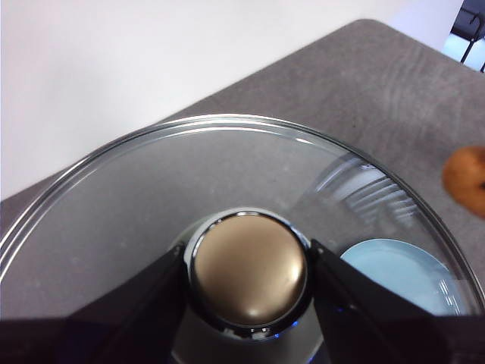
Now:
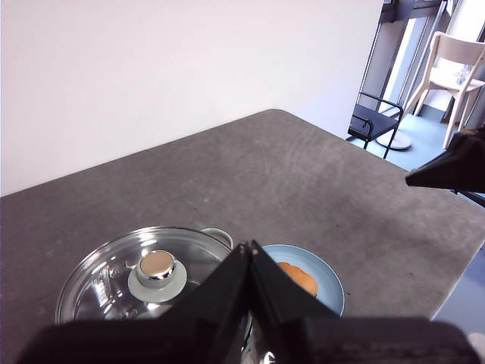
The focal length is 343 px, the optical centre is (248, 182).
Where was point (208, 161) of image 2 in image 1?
[285, 110]
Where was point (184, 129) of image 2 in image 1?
[252, 63]
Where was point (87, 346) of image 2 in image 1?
on the gripper
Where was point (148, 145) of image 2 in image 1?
[213, 89]
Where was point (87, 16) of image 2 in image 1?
out of view
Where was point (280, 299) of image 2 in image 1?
on the gripper
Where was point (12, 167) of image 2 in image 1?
[70, 138]
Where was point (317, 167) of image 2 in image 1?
[426, 111]
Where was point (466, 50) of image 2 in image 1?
out of view
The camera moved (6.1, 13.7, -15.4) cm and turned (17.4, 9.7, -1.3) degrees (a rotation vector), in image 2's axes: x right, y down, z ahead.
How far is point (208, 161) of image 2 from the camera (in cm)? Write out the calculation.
In image 1: (285, 110)
Lens distortion: small
With the camera's turn undone = (285, 110) rotated by (-17.4, -9.7, 1.3) degrees = (227, 216)
Disparity in y = 216 - 161 = 55 px
Pixels from centre = 216 - 182 = 34 px
Depth = (focal length · move down - pixels from centre · move ahead) / disparity = (343 · 13.7 - 34 · (-15.4)) / 55 = (4699.1 - (-523.6)) / 55 = 5222.7 / 55 = 95.0 cm
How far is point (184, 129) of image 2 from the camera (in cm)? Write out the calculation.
In image 1: (252, 63)
Lens distortion: small
With the camera's turn undone = (252, 63) rotated by (-17.4, -9.7, 1.3) degrees = (196, 171)
Disparity in y = 171 - 129 = 42 px
Pixels from centre = 171 - 182 = -11 px
Depth = (focal length · move down - pixels from centre · move ahead) / disparity = (343 · 13.7 - (-11) · (-15.4)) / 42 = (4699.1 - 169.4) / 42 = 4529.7 / 42 = 107.8 cm
